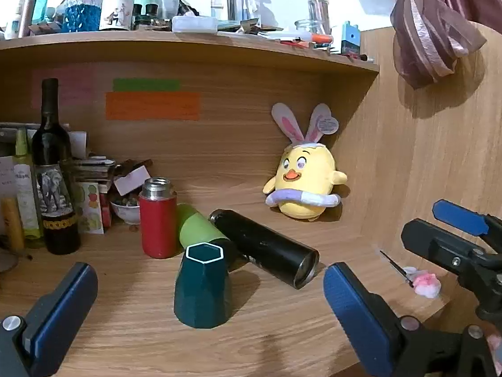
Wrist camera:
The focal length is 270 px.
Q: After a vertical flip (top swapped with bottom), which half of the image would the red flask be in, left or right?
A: left
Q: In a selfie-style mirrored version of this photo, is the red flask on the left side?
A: no
